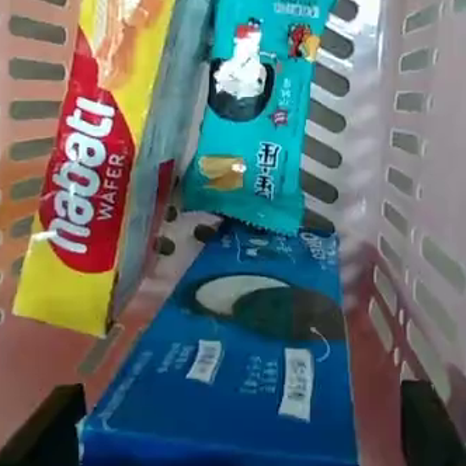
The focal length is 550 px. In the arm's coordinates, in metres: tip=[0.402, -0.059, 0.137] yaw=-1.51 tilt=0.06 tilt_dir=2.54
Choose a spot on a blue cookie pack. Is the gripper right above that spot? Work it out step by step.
Blue cookie pack: pixel (228, 390)
Going straight down, the gripper lands at: (248, 386)
Gap right in the picture: about -0.002 m
Gap up in the picture: about 0.013 m
Picture right, in the arm's axes = (cos(yaw), sin(yaw)) = (cos(-1.51), sin(-1.51)) = (0.061, -0.998)
Picture up, in the arm's axes = (-sin(yaw), cos(yaw)) = (0.998, 0.061)
Move = gap right * picture right + gap up * picture up = -0.002 * (0.061, -0.998) + 0.013 * (0.998, 0.061) = (0.013, 0.003) m
Target = tip + move = (0.402, -0.059) + (0.013, 0.003) = (0.415, -0.056) m
Length of the move = sqrt(0.013^2 + 0.003^2) = 0.013 m
Lined up (within 0.02 m)? 0.013 < 0.02, so yes
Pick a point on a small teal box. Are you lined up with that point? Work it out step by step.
Small teal box: pixel (258, 80)
Going straight down, the gripper lands at: (248, 386)
Gap right in the picture: about -0.004 m
Gap up in the picture: about 0.090 m
Picture right, in the arm's axes = (cos(yaw), sin(yaw)) = (cos(-1.51), sin(-1.51)) = (0.061, -0.998)
Picture up, in the arm's axes = (-sin(yaw), cos(yaw)) = (0.998, 0.061)
Move = gap right * picture right + gap up * picture up = -0.004 * (0.061, -0.998) + 0.090 * (0.998, 0.061) = (0.090, 0.009) m
Target = tip + move = (0.402, -0.059) + (0.090, 0.009) = (0.492, -0.050) m
Length of the move = sqrt(0.090^2 + 0.009^2) = 0.090 m
Lined up (within 0.02 m)? 0.090 >= 0.02, so no
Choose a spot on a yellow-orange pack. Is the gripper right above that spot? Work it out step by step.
Yellow-orange pack: pixel (114, 124)
Going straight down, the gripper lands at: (248, 386)
Gap right in the picture: about -0.047 m
Gap up in the picture: about 0.074 m
Picture right, in the arm's axes = (cos(yaw), sin(yaw)) = (cos(-1.51), sin(-1.51)) = (0.061, -0.998)
Picture up, in the arm's axes = (-sin(yaw), cos(yaw)) = (0.998, 0.061)
Move = gap right * picture right + gap up * picture up = -0.047 * (0.061, -0.998) + 0.074 * (0.998, 0.061) = (0.071, 0.051) m
Target = tip + move = (0.402, -0.059) + (0.071, 0.051) = (0.473, -0.008) m
Length of the move = sqrt(0.071^2 + 0.051^2) = 0.087 m
Lined up (within 0.02 m)? 0.087 >= 0.02, so no
